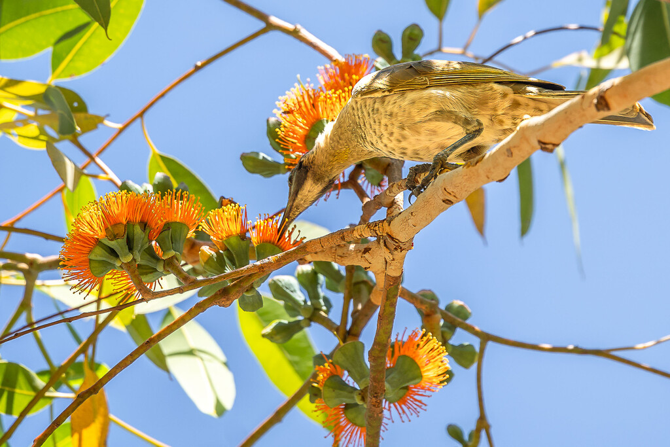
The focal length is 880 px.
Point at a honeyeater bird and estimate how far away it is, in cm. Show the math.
Location: (427, 122)
Endpoints: (290, 173), (636, 103)
Apparent span = sqrt((636 - 290)^2 + (173 - 103)^2) = 353 px
Physical span ≈ 20.3 cm
Depth = focal length * physical span / apparent span = 880 * 20.3 / 353 = 50.6 cm
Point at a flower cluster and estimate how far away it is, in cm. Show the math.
Location: (317, 107)
Endpoints: (284, 163), (356, 55)
Apparent span = sqrt((356 - 284)^2 + (163 - 55)^2) = 130 px
Physical span ≈ 8.2 cm
Depth = focal length * physical span / apparent span = 880 * 8.2 / 130 = 55.5 cm
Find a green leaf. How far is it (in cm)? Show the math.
Location: (280, 357)
Endpoints: (239, 307), (320, 421)
Apparent span = sqrt((320 - 239)^2 + (421 - 307)^2) = 140 px
Physical span ≈ 10.3 cm
Depth = focal length * physical span / apparent span = 880 * 10.3 / 140 = 64.7 cm
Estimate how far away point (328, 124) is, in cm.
55.3
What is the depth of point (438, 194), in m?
0.376
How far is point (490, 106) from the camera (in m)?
0.501
